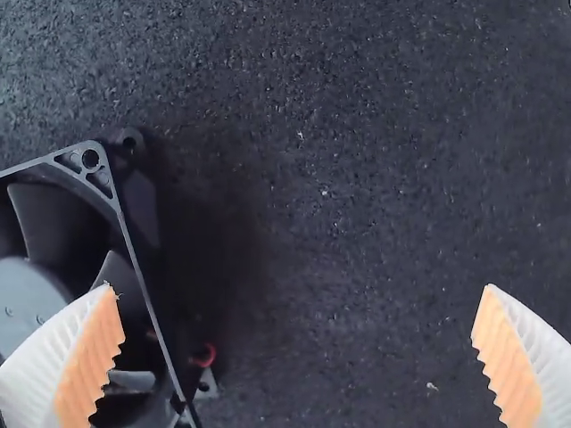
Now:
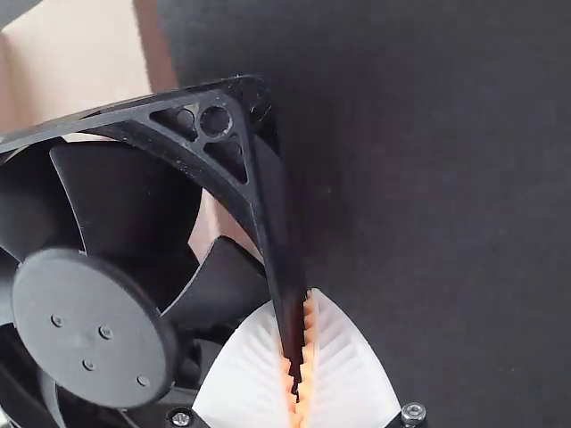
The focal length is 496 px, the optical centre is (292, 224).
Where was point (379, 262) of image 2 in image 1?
out of view
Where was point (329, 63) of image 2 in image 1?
out of view
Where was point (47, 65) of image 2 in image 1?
out of view
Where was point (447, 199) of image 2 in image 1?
out of view
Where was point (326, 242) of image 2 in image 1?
out of view
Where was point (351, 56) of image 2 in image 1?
out of view
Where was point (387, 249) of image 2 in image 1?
out of view
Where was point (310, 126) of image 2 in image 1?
out of view
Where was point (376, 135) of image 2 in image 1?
out of view
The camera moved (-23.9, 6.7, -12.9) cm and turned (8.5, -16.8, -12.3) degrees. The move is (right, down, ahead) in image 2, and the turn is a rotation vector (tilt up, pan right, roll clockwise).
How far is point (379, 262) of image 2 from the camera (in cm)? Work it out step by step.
In image 1: out of view, so can't triangulate
Depth ≈ 35.7 cm
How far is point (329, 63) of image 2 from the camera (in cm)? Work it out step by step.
In image 1: out of view, so can't triangulate
Depth ≈ 35.4 cm
